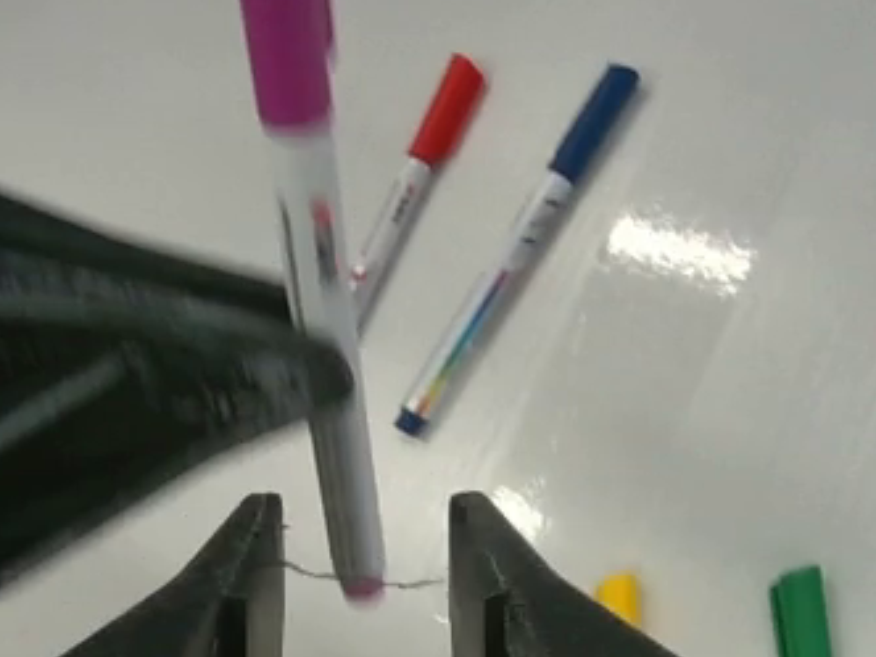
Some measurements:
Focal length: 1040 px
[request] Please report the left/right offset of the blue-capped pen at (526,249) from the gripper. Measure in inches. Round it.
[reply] right 2
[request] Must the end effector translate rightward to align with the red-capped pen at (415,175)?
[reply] yes
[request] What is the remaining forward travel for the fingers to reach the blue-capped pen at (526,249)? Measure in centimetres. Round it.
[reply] 17
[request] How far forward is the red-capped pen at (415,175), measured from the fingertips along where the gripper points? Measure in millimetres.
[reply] 216
